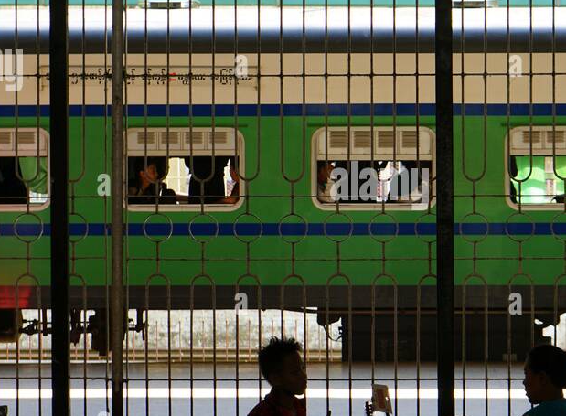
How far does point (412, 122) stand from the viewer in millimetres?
12332

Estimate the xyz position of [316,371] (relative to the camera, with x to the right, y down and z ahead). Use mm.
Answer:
(339, 1640, 13104)

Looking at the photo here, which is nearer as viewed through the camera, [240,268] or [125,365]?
[125,365]

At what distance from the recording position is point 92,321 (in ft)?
43.9

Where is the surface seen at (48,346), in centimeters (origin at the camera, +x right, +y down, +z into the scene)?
(-246, 147, 1402)

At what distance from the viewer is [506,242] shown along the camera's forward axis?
40.5 feet

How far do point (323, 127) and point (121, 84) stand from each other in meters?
5.20

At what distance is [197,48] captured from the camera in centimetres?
1273

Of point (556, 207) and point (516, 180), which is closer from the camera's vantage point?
point (516, 180)

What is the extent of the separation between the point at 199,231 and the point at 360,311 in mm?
1762

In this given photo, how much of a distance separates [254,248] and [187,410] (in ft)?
6.77

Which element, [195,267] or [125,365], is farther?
[195,267]

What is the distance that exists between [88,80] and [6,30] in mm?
1070

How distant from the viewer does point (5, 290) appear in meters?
13.1

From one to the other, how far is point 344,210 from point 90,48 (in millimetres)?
2824

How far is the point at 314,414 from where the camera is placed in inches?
429

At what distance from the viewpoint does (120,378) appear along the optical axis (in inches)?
285

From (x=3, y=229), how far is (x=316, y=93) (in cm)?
331

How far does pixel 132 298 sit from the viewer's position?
13772 millimetres

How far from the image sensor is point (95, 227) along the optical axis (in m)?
12.8

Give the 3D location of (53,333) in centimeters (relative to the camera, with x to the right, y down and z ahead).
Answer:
(-117, 64, 681)
